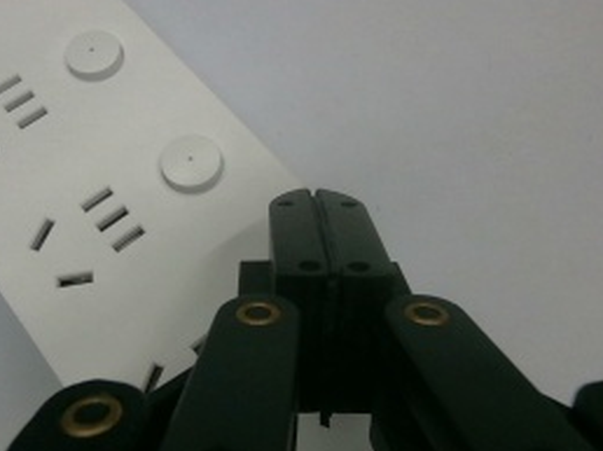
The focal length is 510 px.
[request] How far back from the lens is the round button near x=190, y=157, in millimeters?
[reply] 120
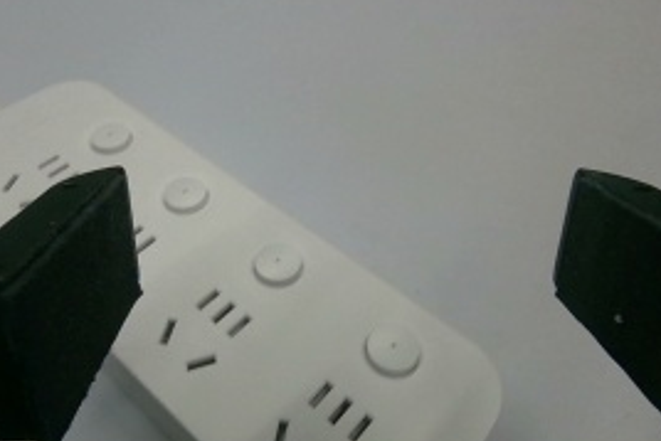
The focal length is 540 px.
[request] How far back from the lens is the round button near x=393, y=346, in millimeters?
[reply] 145
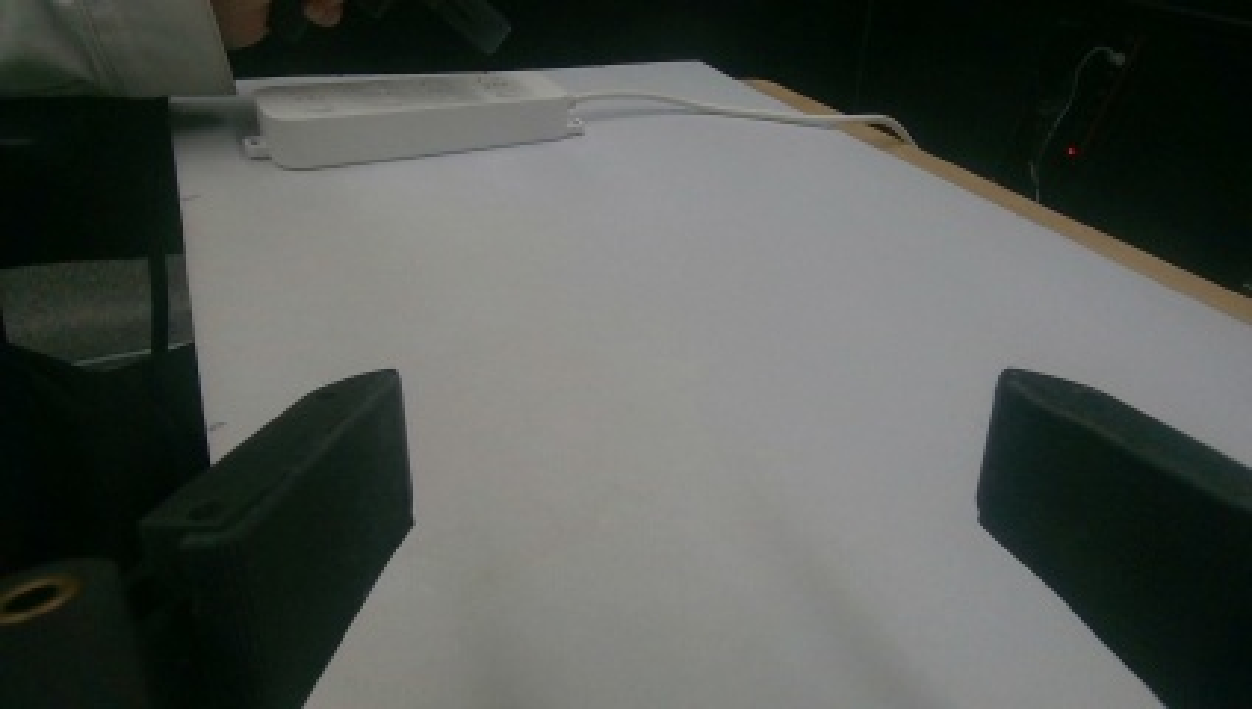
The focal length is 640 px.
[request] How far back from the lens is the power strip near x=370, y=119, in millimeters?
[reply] 398
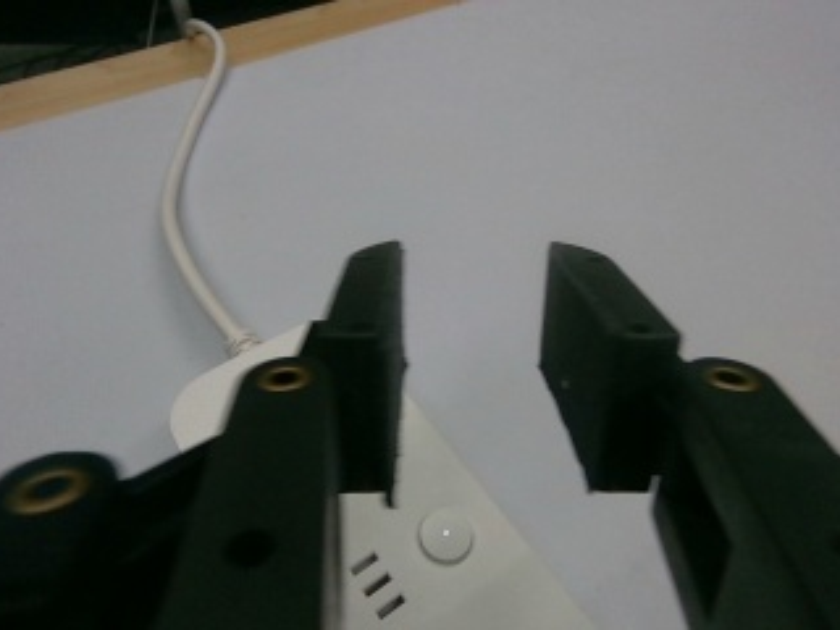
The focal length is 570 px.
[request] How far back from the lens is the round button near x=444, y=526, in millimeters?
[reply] 158
